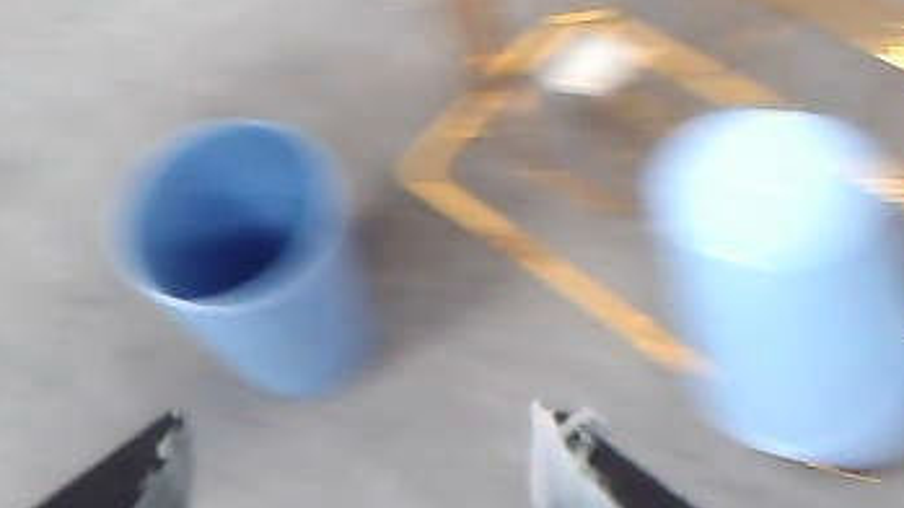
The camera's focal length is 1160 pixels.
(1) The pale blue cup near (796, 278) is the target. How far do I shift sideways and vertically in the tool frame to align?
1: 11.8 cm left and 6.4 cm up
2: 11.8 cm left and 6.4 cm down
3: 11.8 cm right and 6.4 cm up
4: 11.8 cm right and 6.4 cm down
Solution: 4
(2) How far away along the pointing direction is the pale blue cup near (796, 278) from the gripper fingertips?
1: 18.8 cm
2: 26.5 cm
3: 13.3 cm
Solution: 1
